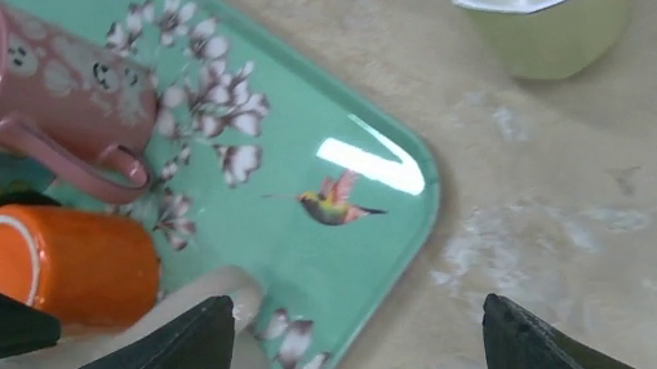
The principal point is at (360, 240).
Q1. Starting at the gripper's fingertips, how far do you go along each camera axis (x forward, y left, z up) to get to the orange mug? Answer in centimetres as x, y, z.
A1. (17.7, 16.9, 1.5)

